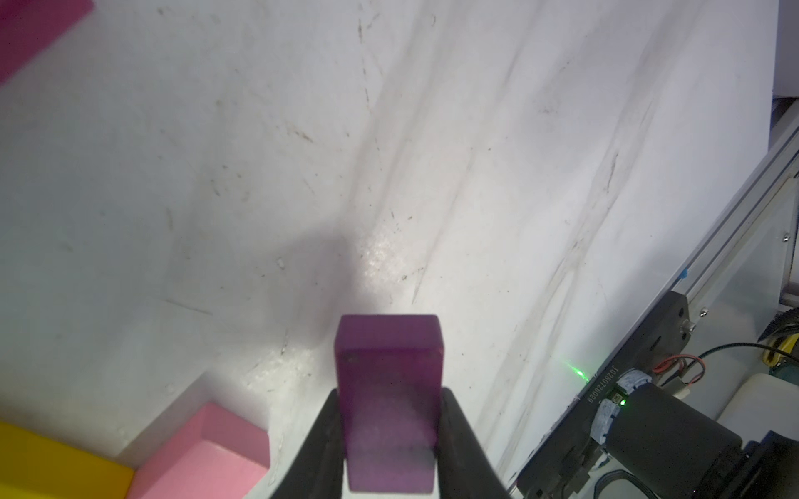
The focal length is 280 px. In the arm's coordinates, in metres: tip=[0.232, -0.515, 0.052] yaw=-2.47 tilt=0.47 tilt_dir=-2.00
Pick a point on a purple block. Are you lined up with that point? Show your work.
Purple block: pixel (389, 366)
Going straight down, the gripper lands at: (393, 404)
Offset right in the image: about -0.006 m
Offset up in the image: about 0.026 m
Image right, in the arm's axes = (cos(yaw), sin(yaw)) = (cos(-2.47), sin(-2.47)) = (-0.783, -0.622)
Image up, in the arm's axes = (-sin(yaw), cos(yaw)) = (0.622, -0.783)
Move = offset right * image right + offset up * image up = -0.006 * (-0.783, -0.622) + 0.026 * (0.622, -0.783) = (0.021, -0.017) m
New position = tip + move = (0.232, -0.515) + (0.021, -0.017) = (0.253, -0.532) m
Distance to move = sqrt(0.021^2 + (-0.017)^2) = 0.027 m
Lined up (within 0.02 m)? 0.027 >= 0.02, so no
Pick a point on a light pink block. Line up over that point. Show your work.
Light pink block: pixel (203, 457)
Going straight down, the gripper lands at: (393, 404)
Offset right in the image: about -0.058 m
Offset up in the image: about -0.009 m
Image right, in the arm's axes = (cos(yaw), sin(yaw)) = (cos(-2.47), sin(-2.47)) = (-0.783, -0.622)
Image up, in the arm's axes = (-sin(yaw), cos(yaw)) = (0.622, -0.783)
Move = offset right * image right + offset up * image up = -0.058 * (-0.783, -0.622) + (-0.009) * (0.622, -0.783) = (0.040, 0.043) m
New position = tip + move = (0.232, -0.515) + (0.040, 0.043) = (0.272, -0.472) m
Distance to move = sqrt(0.040^2 + 0.043^2) = 0.059 m
Lined up before moving (within 0.02 m)? 0.059 >= 0.02, so no
